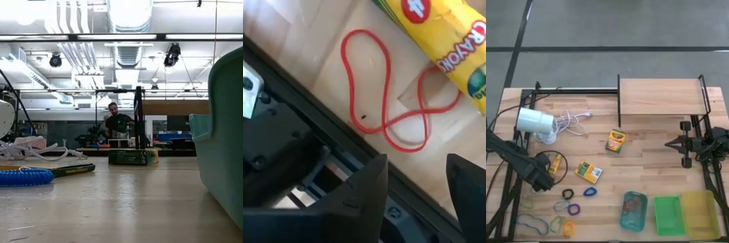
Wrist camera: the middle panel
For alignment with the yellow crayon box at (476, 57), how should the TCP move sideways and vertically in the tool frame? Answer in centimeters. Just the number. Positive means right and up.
(2.4, 5.0)
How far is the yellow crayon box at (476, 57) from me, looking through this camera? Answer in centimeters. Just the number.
9.5
